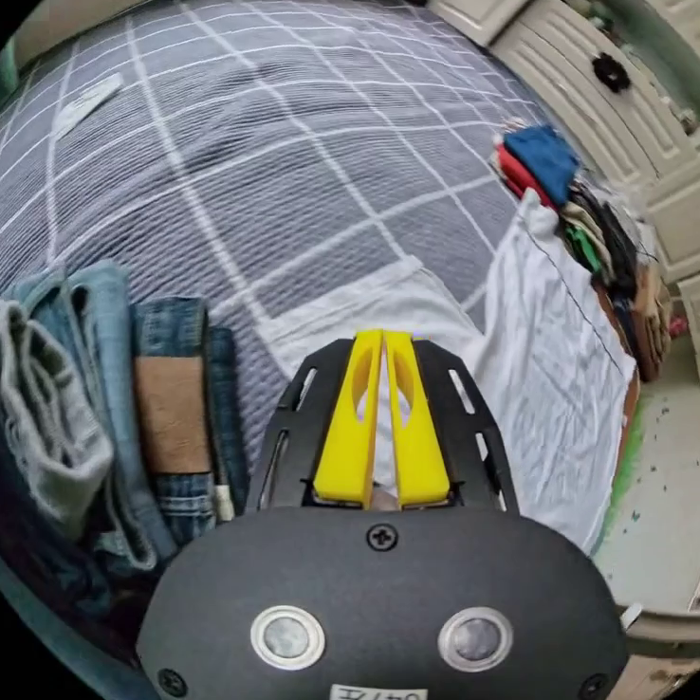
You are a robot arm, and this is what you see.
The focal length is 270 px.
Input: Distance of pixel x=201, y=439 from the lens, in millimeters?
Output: 245 millimeters
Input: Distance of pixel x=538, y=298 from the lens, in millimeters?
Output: 527 millimeters
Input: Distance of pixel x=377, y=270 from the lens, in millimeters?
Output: 400 millimeters
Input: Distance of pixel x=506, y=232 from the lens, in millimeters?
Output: 554 millimeters
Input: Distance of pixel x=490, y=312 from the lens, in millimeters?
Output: 465 millimeters
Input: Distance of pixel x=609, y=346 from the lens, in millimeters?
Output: 635 millimeters
